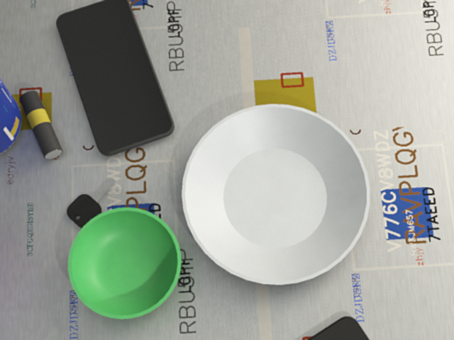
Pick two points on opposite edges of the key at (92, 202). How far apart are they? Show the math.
True size ≈ 4.4 cm
Opposite edges: (70, 219), (108, 190)
Apparent size = √((108 − 70)² + (219 − 190)²) = 48 px
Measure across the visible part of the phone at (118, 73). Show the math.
True size ≈ 7.5 cm
Opposite edges: (77, 87), (152, 63)
Apparent size = √((152 − 77)² + (87 − 63)²) = 79 px
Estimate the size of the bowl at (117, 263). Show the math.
True size ≈ 9.7 cm
Opposite edges: (68, 263), (180, 263)
Apparent size = 180 − 68 = 112 px
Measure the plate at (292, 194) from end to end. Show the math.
True size ≈ 16.7 cm
Opposite edges: (181, 194), (369, 194)
Apparent size = 369 − 181 = 188 px
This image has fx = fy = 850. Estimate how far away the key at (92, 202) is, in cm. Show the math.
Distance from the camera = focal length × true size / apparent size = 850 × 4.4 / 48 = 77.9 cm
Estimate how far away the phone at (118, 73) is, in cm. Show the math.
Distance from the camera = focal length × true size / apparent size = 850 × 7.5 / 79 = 80.7 cm
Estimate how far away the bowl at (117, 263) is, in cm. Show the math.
Distance from the camera = focal length × true size / apparent size = 850 × 9.7 / 112 = 73.6 cm
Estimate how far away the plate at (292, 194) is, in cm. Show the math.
Distance from the camera = focal length × true size / apparent size = 850 × 16.7 / 188 = 75.5 cm
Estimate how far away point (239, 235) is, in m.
0.761
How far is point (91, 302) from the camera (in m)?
0.728
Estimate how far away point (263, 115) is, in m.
0.780
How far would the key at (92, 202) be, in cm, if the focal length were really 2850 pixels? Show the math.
Distance from the camera = focal length × true size / apparent size = 2850 × 4.4 / 48 = 261.3 cm
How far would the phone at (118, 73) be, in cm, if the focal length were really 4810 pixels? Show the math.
Distance from the camera = focal length × true size / apparent size = 4810 × 7.5 / 79 = 456.6 cm
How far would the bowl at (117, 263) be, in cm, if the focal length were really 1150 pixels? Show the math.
Distance from the camera = focal length × true size / apparent size = 1150 × 9.7 / 112 = 99.6 cm
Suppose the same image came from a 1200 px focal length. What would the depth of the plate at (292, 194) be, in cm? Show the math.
Distance from the camera = focal length × true size / apparent size = 1200 × 16.7 / 188 = 106.6 cm
